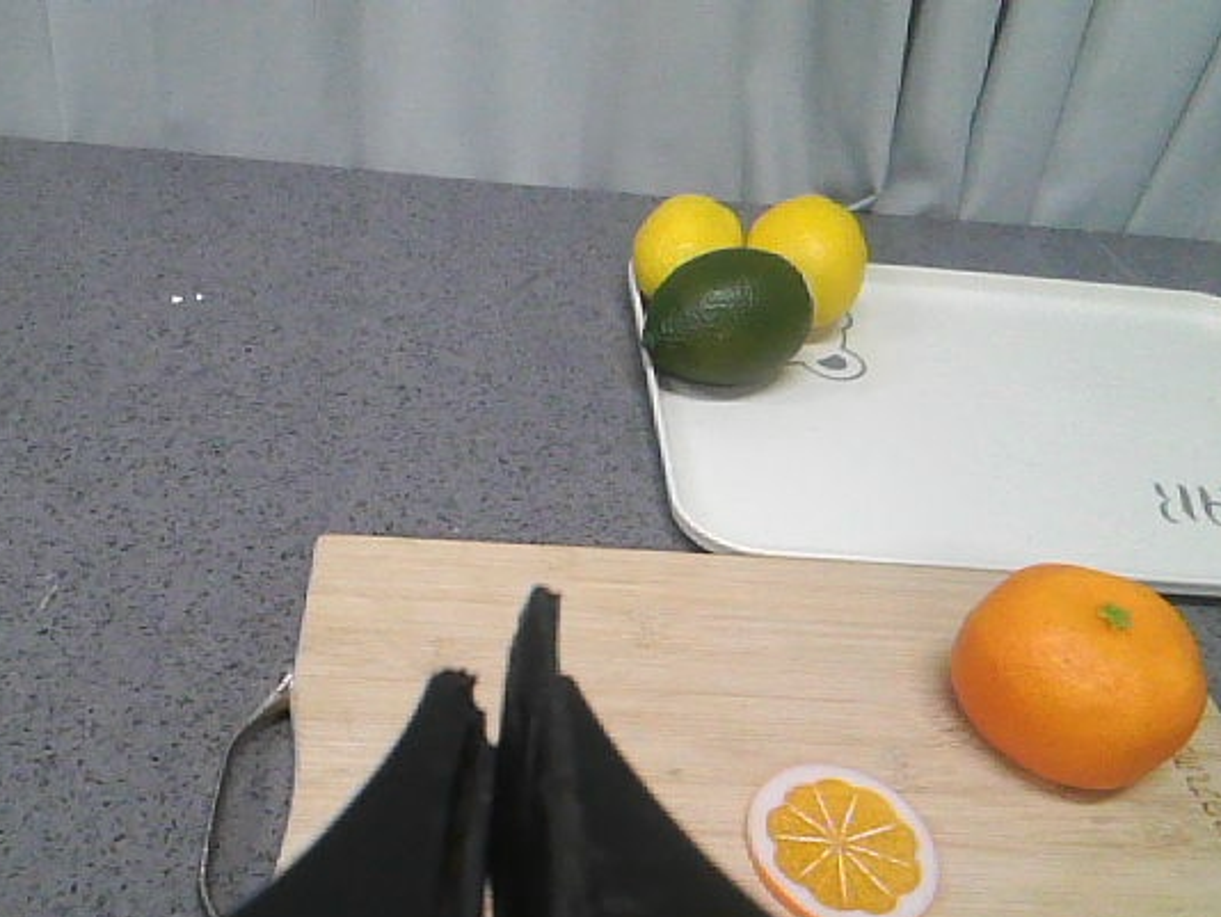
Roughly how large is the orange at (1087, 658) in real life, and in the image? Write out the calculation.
Physical size ≈ 7.0 cm
Endpoints: (1031, 771), (1128, 579)
Size in the image = √((1128 − 1031)² + (771 − 579)²) = 215 px
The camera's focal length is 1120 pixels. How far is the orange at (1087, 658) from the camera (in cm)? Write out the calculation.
Distance from the camera = focal length × physical size ÷ size in the image = 1120 × 7.0 ÷ 215 = 36.5 cm
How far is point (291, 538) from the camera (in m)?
0.45
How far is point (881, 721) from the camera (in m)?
0.39
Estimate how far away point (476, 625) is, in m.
0.40
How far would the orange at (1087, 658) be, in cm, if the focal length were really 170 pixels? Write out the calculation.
Distance from the camera = focal length × physical size ÷ size in the image = 170 × 7.0 ÷ 215 = 5.5 cm
